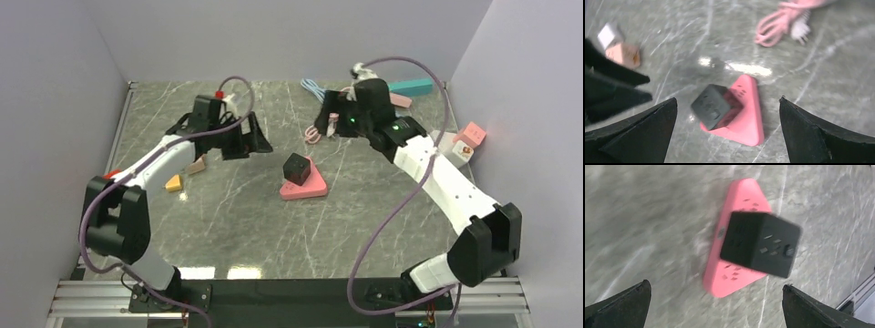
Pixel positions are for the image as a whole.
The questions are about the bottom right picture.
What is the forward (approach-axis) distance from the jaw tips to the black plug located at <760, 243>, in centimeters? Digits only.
7
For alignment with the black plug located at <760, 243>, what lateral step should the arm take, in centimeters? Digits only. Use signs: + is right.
+4
